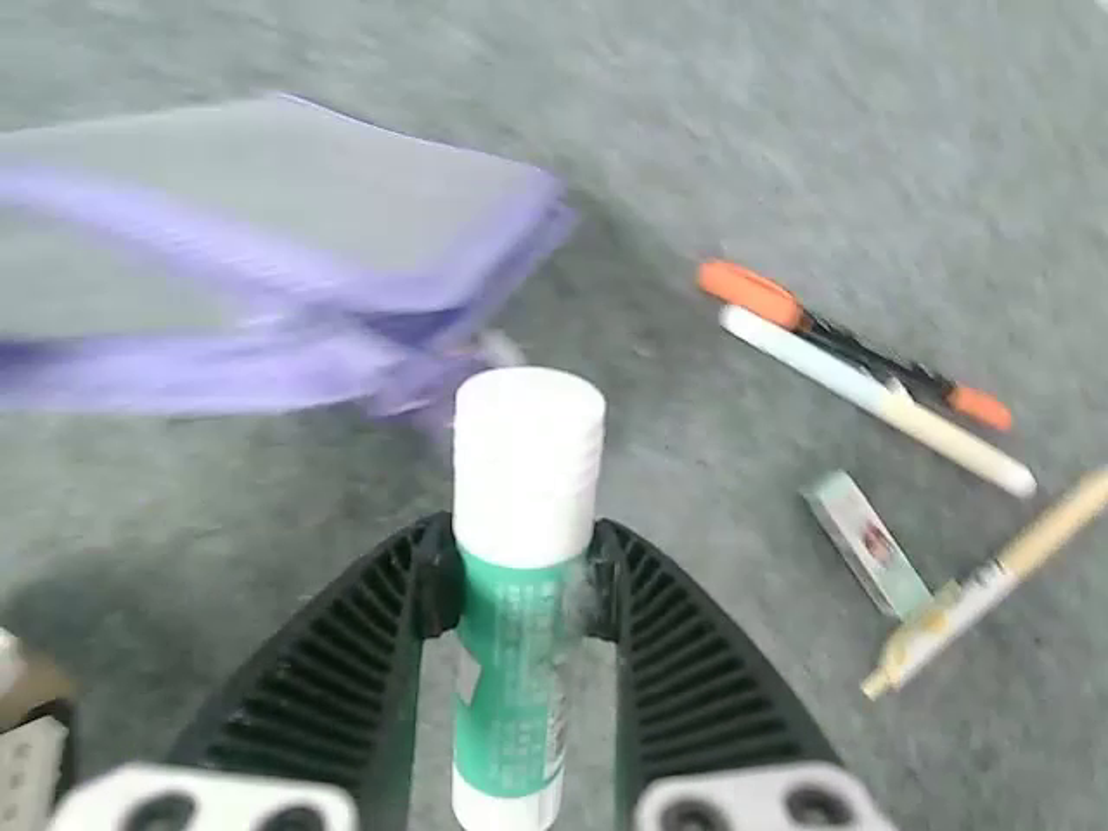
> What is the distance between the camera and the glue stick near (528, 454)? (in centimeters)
11.3
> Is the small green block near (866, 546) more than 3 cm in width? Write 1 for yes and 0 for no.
0
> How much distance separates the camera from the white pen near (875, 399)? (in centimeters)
31.6
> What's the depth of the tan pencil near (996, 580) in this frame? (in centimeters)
31.4
